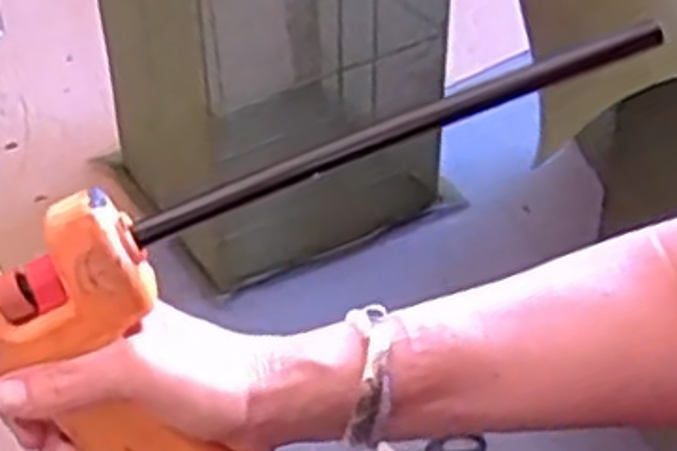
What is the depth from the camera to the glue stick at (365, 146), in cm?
42.0
